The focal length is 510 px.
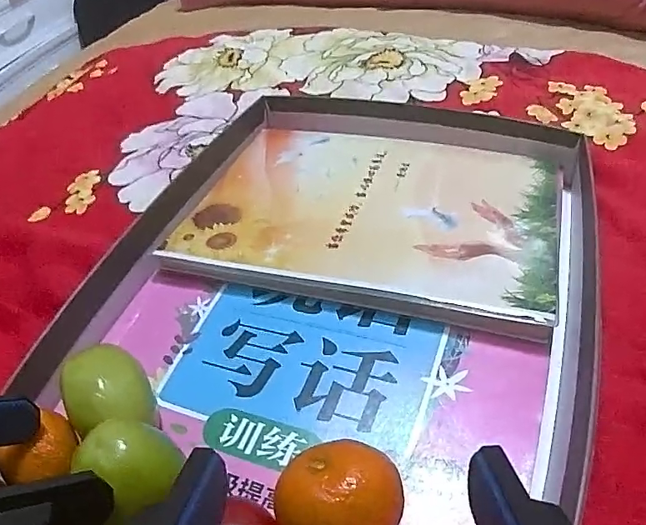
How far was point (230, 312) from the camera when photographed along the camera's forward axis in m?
0.24

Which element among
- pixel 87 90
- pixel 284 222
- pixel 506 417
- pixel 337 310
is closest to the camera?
pixel 506 417

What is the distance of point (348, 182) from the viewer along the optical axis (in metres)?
0.30

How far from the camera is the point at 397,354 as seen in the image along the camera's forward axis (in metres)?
0.21

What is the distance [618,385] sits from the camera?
181 mm

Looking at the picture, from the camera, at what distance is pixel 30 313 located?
27.5 cm

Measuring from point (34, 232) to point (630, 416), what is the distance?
0.35m

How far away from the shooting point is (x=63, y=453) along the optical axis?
0.550 feet

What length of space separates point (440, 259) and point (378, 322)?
0.04m

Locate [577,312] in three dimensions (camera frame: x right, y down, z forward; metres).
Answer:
(0.110, 0.020, 0.203)

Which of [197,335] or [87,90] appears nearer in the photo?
[197,335]

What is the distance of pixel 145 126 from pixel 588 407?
0.38 meters

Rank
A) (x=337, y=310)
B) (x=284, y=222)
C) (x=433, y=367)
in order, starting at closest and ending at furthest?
(x=433, y=367), (x=337, y=310), (x=284, y=222)

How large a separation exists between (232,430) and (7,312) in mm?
187

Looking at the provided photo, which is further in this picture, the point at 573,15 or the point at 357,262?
the point at 573,15

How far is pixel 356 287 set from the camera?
0.23 metres

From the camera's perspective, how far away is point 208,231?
27.5 cm

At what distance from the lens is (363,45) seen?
0.46 metres

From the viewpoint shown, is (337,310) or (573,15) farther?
(573,15)

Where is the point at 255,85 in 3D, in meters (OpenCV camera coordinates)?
(-0.058, -0.153, 0.420)

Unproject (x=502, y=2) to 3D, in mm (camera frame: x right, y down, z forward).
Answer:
(217, -335, 557)

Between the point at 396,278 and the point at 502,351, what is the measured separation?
0.189 feet

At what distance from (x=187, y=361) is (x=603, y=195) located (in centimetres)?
24.8
